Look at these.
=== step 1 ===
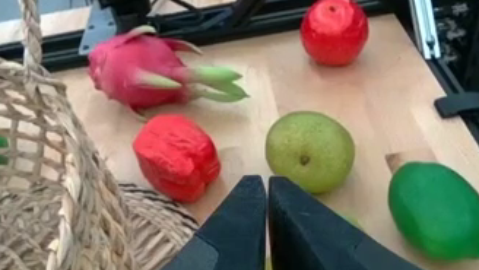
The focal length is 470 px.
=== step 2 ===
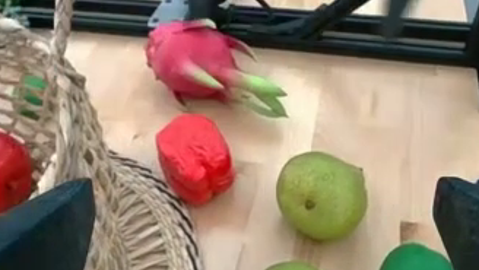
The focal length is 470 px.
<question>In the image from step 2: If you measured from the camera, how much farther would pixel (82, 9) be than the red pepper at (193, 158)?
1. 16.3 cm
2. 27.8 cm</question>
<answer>2.</answer>
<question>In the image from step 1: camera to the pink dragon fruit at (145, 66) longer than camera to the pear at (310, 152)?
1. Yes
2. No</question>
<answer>1.</answer>
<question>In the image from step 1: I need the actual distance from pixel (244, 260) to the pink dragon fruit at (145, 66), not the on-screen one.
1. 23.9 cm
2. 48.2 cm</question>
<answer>2.</answer>
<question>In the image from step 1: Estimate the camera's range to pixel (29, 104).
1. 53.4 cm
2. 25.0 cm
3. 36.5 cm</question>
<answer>3.</answer>
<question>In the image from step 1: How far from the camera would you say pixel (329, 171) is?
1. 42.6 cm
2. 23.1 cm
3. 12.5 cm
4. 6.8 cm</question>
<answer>1.</answer>
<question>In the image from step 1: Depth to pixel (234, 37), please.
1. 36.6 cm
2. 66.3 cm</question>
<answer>2.</answer>
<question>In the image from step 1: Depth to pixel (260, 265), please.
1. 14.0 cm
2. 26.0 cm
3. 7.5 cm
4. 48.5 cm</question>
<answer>3.</answer>
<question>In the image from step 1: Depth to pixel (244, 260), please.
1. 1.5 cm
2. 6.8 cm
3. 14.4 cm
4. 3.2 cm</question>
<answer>2.</answer>
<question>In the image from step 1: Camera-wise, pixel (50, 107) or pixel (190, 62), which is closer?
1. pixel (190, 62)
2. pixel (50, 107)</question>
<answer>2.</answer>
